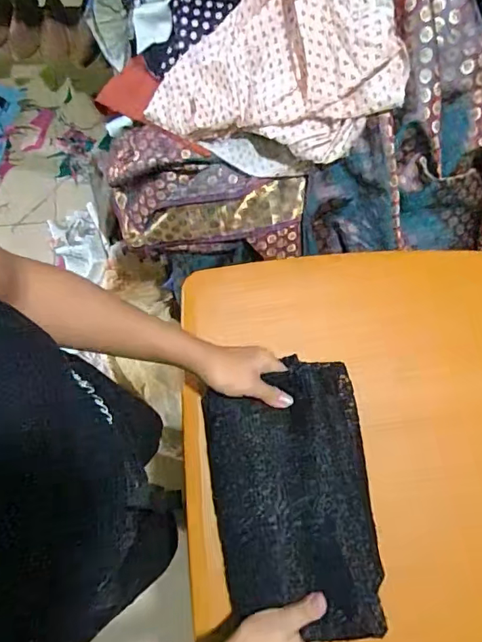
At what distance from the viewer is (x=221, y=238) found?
2.749 ft

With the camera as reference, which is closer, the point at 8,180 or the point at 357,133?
the point at 357,133

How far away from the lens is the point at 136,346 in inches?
19.00

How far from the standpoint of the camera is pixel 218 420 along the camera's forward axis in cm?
54.7

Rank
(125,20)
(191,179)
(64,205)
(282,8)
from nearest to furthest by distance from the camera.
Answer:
1. (282,8)
2. (191,179)
3. (125,20)
4. (64,205)

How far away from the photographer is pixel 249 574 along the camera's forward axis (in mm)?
492

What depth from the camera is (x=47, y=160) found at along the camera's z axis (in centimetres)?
148.7

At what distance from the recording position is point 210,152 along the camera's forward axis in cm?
76.1

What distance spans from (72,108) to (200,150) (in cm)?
104.5

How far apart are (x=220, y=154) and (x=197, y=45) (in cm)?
16.7

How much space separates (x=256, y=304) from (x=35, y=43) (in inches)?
47.54

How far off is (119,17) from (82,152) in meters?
0.642

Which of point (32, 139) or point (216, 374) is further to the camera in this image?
point (32, 139)

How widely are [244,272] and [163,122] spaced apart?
0.304 meters

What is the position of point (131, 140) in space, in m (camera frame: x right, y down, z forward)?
(-0.193, -0.318, 0.831)

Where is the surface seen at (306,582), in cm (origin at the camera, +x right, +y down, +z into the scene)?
(6.3, 25.5, 48.0)

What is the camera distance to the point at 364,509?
499 millimetres

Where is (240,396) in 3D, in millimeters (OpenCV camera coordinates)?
(-1, 81, 519)

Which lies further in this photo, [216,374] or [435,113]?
[435,113]

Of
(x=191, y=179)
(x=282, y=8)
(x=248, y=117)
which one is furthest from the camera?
(x=191, y=179)

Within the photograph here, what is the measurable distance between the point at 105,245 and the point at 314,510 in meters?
1.057

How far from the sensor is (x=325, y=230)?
31.51 inches

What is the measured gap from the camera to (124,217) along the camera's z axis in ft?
3.066
